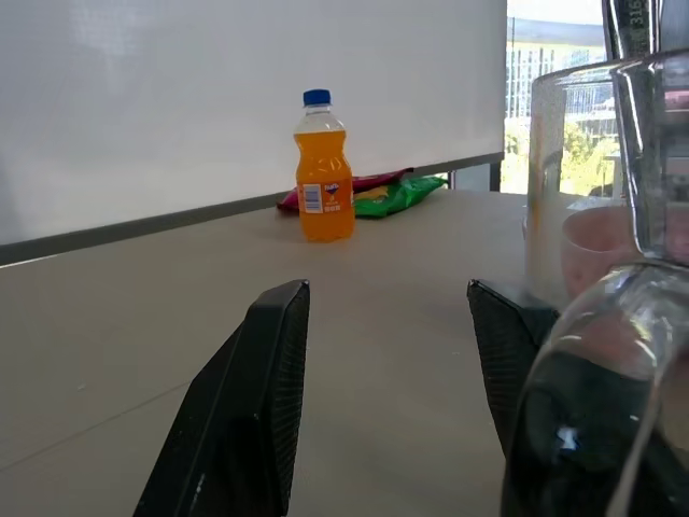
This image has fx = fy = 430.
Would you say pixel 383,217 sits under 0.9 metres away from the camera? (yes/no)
yes
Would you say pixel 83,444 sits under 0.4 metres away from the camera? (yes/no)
yes
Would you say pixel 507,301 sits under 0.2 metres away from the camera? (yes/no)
yes
